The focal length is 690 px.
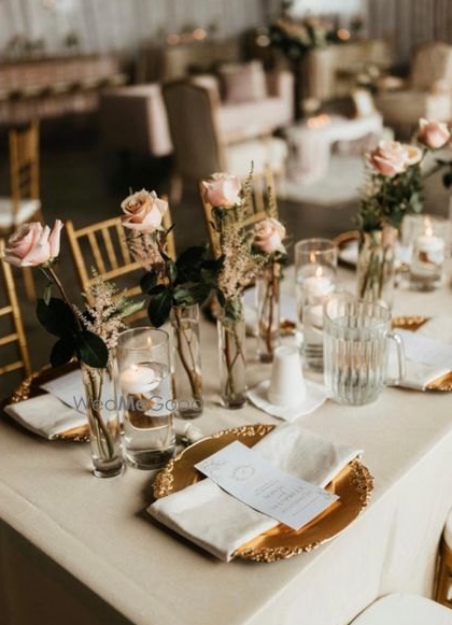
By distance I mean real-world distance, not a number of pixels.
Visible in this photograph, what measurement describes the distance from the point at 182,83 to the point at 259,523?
15.0ft

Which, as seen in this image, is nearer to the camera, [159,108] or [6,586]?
[6,586]

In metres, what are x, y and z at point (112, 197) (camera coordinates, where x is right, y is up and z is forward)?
(-0.96, 0.98, 5.85)

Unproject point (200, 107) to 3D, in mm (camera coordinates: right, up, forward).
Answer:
(-190, 1541, 5159)

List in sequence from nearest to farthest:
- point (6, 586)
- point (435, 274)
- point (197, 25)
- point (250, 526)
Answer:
point (250, 526) → point (6, 586) → point (435, 274) → point (197, 25)

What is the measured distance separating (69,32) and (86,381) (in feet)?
28.4

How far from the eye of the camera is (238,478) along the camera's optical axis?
4.06 feet

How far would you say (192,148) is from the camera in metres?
5.42

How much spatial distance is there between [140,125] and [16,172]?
9.02 feet

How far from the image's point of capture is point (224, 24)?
10.4 m

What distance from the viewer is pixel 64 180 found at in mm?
6626

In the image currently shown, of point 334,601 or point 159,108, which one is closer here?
point 334,601

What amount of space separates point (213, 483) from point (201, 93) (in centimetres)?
432

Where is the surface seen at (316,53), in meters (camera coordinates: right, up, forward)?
(1.18, 3.36, 8.89)

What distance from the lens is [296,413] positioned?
1446 mm

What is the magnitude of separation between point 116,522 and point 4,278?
829 mm

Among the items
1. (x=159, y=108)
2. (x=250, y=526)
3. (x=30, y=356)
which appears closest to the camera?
(x=250, y=526)

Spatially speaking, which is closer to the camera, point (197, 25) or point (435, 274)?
point (435, 274)

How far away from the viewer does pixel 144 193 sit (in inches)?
49.7

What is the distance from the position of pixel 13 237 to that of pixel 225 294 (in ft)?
1.41

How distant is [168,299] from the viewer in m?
1.36

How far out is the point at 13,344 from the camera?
3331 mm

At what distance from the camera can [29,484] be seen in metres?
1.27
